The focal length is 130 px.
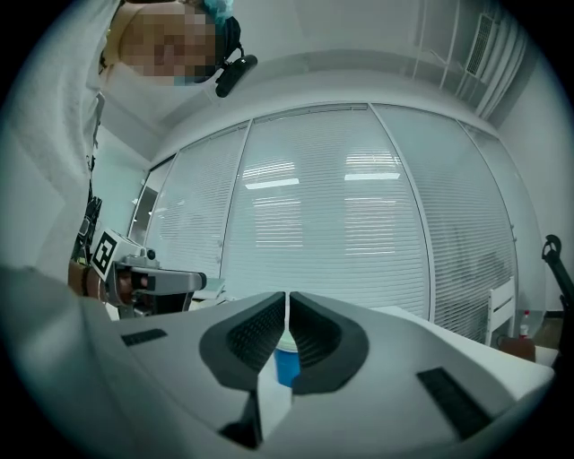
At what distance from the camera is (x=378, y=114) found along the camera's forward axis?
0.764 metres

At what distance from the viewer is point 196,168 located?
3.523ft

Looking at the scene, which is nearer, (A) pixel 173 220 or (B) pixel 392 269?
(B) pixel 392 269

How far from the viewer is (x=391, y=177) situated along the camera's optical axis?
62.3cm

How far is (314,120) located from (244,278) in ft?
4.011

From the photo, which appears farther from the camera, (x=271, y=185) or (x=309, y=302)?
(x=271, y=185)

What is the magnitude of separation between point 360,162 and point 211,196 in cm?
100.7

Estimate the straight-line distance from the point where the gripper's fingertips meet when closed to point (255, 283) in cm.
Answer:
60.1

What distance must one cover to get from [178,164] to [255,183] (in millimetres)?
1170

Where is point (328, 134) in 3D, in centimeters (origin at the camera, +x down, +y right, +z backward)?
(-63.4, 31.2, -82.8)

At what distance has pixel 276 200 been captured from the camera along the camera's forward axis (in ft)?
2.466

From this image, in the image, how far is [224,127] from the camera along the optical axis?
1.148 meters

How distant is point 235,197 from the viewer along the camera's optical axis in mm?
832

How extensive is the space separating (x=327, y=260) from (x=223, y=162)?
1.032 meters

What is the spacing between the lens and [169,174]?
3.987ft

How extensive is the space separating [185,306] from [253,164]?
0.907 metres

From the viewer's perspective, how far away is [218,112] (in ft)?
4.581

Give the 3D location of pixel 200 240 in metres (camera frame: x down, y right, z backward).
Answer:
(0.112, -0.549, -0.796)

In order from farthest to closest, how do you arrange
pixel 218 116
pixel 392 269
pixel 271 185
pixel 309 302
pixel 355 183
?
pixel 218 116
pixel 271 185
pixel 355 183
pixel 392 269
pixel 309 302

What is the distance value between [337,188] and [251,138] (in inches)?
32.67

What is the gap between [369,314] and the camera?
0.201ft

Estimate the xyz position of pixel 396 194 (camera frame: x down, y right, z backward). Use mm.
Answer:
(-152, 596, -588)

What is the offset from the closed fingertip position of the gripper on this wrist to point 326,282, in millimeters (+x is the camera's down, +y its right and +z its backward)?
(213, 197, -454)

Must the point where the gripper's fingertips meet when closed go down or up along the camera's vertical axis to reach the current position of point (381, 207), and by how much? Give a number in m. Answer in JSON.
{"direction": "up", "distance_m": 0.134}

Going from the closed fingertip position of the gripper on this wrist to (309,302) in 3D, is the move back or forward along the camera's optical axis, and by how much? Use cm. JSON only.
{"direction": "back", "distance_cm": 2.2}

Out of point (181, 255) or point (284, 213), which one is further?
point (181, 255)

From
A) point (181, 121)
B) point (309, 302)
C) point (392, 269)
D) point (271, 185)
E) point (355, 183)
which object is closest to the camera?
point (309, 302)
